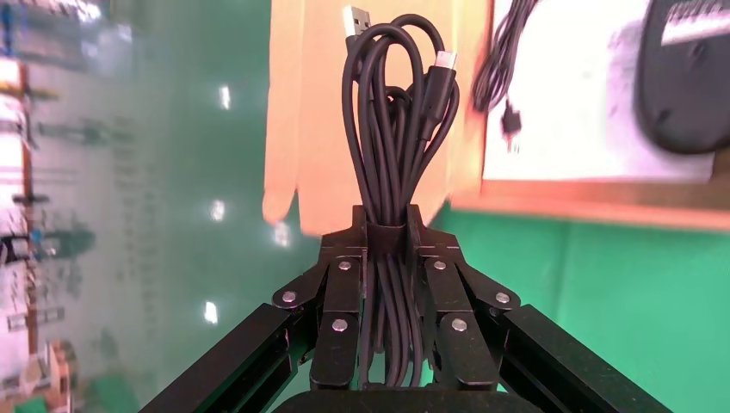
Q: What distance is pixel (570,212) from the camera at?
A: 26.9cm
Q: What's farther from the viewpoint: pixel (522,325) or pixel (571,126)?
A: pixel (571,126)
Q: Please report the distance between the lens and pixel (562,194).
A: 27.8cm
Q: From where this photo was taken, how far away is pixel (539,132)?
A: 28.7cm
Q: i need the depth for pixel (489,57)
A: 30.4cm
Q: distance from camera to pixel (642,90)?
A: 23.9cm
